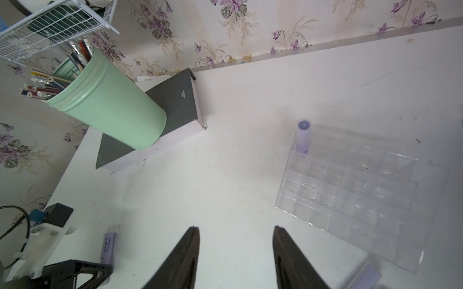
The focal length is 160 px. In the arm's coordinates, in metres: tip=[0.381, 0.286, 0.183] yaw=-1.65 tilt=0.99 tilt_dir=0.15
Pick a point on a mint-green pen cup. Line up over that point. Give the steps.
Mint-green pen cup: at (103, 99)
Going straight down, the gripper lands at: (272, 236)
Gap right in the picture ~ -0.218 m
Gap up in the picture ~ 0.170 m
Picture right, in the arm's axes = (cos(yaw), sin(yaw)) = (cos(-1.65), sin(-1.65)) = (-0.079, -0.997)
Picture up, in the arm's axes = (-sin(yaw), cos(yaw)) = (0.997, -0.079)
Move = gap right * picture right + gap up * picture up = -0.218 * (-0.079, -0.997) + 0.170 * (0.997, -0.079) = (0.187, 0.204) m
Goal = tip + move = (0.381, 0.286) + (0.187, 0.204) = (0.568, 0.490) m
Distance to move = sqrt(0.187**2 + 0.204**2) = 0.277 m
Lined up before the move (within 0.02 m)? 0.277 >= 0.02, so no
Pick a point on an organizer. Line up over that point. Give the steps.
Organizer: at (365, 193)
Going straight down, the gripper lands at: (272, 236)
Gap right in the picture ~ 0.135 m
Gap up in the picture ~ 0.051 m
Picture right, in the arm's axes = (cos(yaw), sin(yaw)) = (cos(-1.65), sin(-1.65)) = (-0.079, -0.997)
Picture up, in the arm's axes = (-sin(yaw), cos(yaw)) = (0.997, -0.079)
Move = gap right * picture right + gap up * picture up = 0.135 * (-0.079, -0.997) + 0.051 * (0.997, -0.079) = (0.040, -0.139) m
Goal = tip + move = (0.381, 0.286) + (0.040, -0.139) = (0.421, 0.147) m
Distance to move = sqrt(0.040**2 + (-0.139)**2) = 0.145 m
Lined up before the move (within 0.02 m)? 0.145 >= 0.02, so no
